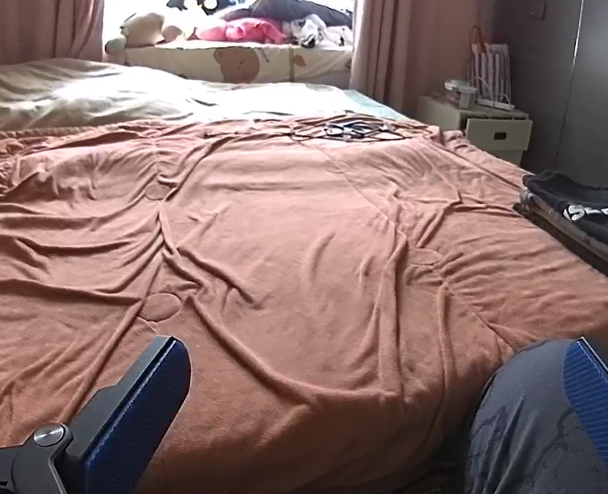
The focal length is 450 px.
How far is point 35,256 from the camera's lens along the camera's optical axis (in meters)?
0.539

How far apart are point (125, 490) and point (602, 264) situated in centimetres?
69.1

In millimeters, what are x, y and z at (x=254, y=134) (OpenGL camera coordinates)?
(-123, 270, -1060)

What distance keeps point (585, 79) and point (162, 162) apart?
64.16 inches

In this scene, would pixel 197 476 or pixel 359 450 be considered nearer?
pixel 197 476

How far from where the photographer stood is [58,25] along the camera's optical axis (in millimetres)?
1425

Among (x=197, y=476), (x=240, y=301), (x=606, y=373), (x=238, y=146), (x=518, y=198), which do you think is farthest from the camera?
(x=238, y=146)

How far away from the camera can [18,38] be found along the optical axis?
1374 millimetres

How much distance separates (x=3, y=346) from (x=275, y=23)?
1.954 metres

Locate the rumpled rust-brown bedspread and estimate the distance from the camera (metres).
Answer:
[239,255], 0.600 metres

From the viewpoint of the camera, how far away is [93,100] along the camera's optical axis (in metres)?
1.093

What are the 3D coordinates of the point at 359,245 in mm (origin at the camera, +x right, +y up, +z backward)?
(79, 1, -636)

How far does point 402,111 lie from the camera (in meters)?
2.072

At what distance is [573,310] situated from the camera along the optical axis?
49.1 centimetres

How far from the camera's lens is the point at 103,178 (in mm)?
794

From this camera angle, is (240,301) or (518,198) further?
(518,198)

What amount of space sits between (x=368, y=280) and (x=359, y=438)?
234mm

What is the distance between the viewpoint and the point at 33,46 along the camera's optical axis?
1.414m
